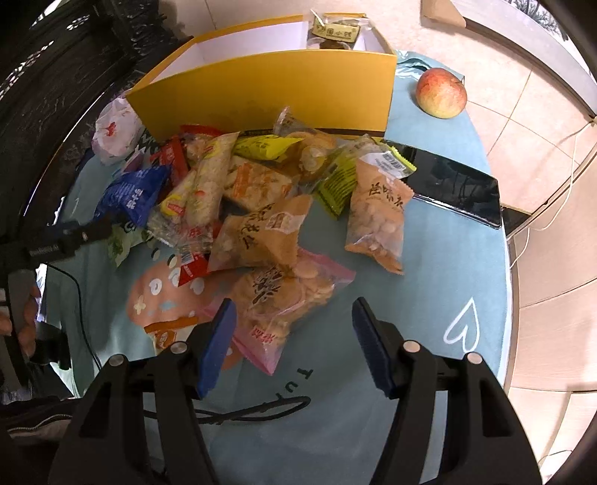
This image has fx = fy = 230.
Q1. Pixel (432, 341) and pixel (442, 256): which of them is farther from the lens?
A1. pixel (442, 256)

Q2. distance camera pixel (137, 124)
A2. 32 centimetres

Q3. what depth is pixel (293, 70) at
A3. 17 centimetres

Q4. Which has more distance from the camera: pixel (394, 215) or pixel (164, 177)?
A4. pixel (164, 177)

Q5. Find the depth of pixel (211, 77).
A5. 18 centimetres

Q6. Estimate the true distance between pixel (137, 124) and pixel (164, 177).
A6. 26 centimetres

